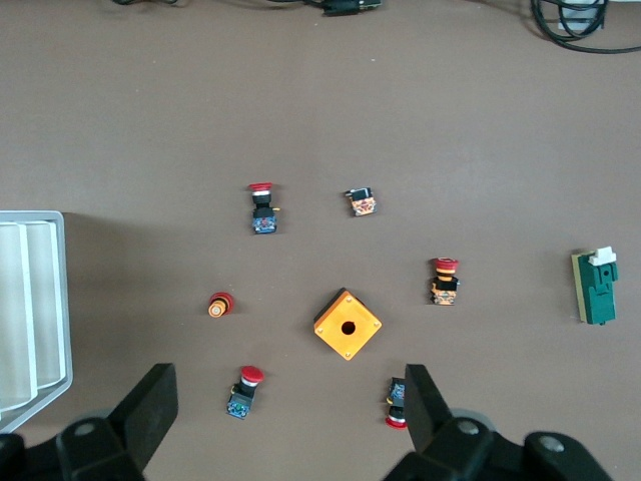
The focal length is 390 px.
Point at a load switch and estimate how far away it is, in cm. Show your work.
Location: (598, 286)
Opposite edges: (592, 250), (602, 324)
Apparent span = sqrt((602 - 592)^2 + (324 - 250)^2) = 75 px
True span ≈ 13.1 cm
Depth = focal length * true span / apparent span = 390 * 13.1 / 75 = 68.1 cm
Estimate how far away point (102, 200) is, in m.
0.61
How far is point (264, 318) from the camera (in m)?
0.65
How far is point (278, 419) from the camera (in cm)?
66.5
